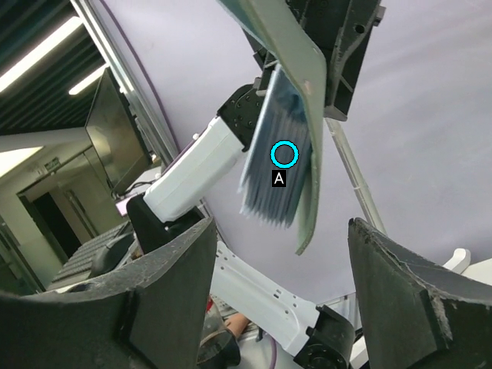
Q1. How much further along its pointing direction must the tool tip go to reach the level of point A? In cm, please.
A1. 1.5 cm

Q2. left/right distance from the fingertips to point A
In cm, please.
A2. 0.1 cm right

